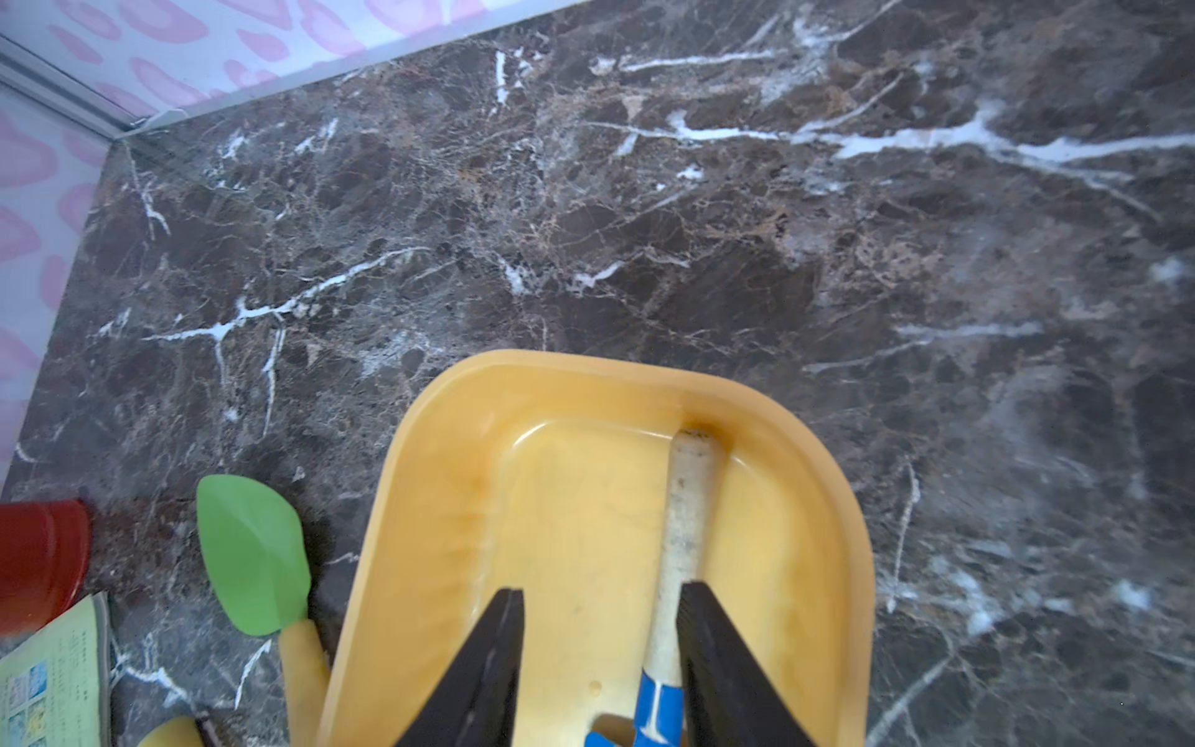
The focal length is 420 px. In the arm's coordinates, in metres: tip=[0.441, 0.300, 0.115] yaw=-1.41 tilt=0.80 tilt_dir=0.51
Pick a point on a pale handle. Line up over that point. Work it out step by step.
Pale handle: at (689, 503)
Spot straight below the gripper: (660, 567)
Gap right in the picture ≈ 0.013 m
Gap up in the picture ≈ 0.022 m
Picture right, in the arm's axes = (cos(yaw), sin(yaw)) = (cos(-1.41), sin(-1.41)) = (0.160, -0.987)
Picture up, in the arm's axes = (-sin(yaw), cos(yaw)) = (0.987, 0.160)
Move = gap right · picture right + gap up · picture up = 0.013 · (0.160, -0.987) + 0.022 · (0.987, 0.160) = (0.024, -0.009) m
Target = tip + move = (0.441, 0.300) + (0.024, -0.009) = (0.465, 0.291) m
Length of the move = √(0.024² + (-0.009)²) = 0.026 m
Lined up to begin with (within 0.02 m)? 0.026 ≥ 0.02, so no
